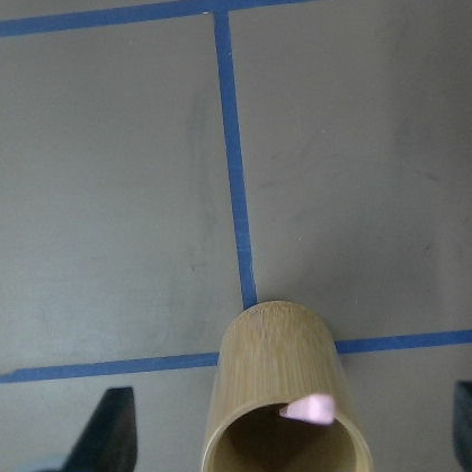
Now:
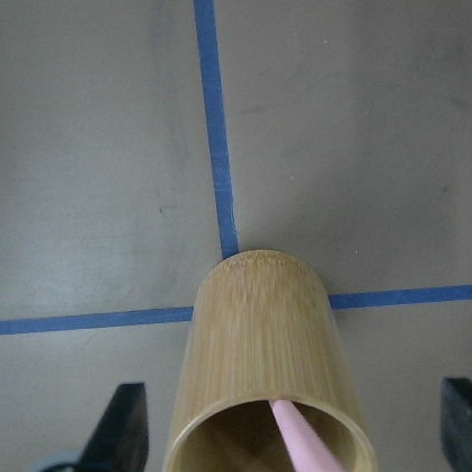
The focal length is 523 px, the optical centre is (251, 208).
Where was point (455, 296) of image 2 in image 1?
[444, 341]
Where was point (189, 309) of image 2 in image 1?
[215, 354]
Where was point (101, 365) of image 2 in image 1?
[138, 407]
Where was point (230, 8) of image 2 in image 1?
[249, 108]
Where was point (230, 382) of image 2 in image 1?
[253, 391]
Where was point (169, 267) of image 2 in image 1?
[199, 317]
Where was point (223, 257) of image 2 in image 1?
[244, 308]
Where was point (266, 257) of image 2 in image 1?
[280, 306]
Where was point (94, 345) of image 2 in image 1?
[132, 388]
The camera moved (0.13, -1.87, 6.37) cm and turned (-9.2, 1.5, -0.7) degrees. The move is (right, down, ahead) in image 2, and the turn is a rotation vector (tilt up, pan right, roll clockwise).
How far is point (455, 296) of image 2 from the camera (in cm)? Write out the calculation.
Same point in image 1: (444, 341)
Lens distortion: small
Corrected for the turn = (444, 341) rotated by (9.2, -1.5, 0.7) degrees = (422, 256)
Disparity in y = 256 - 296 = -40 px
Pixels from centre = 256 - 208 = 48 px
Depth = (focal length * move down - pixels from centre * move ahead) / disparity = (523 * (-1.87) - 48 * 6.37) / (-40) = (-978.01 - 305.76) / (-40) = -1283.77 / (-40) = 32.1 cm
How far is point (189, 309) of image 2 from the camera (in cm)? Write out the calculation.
Same point in image 1: (215, 354)
Lens distortion: small
Corrected for the turn = (215, 354) rotated by (9.2, -1.5, 0.7) degrees = (201, 266)
Disparity in y = 266 - 309 = -43 px
Pixels from centre = 266 - 208 = 58 px
Depth = (focal length * move down - pixels from centre * move ahead) / disparity = (523 * (-1.87) - 58 * 6.37) / (-43) = (-978.01 - 369.46) / (-43) = -1347.47 / (-43) = 31.3 cm
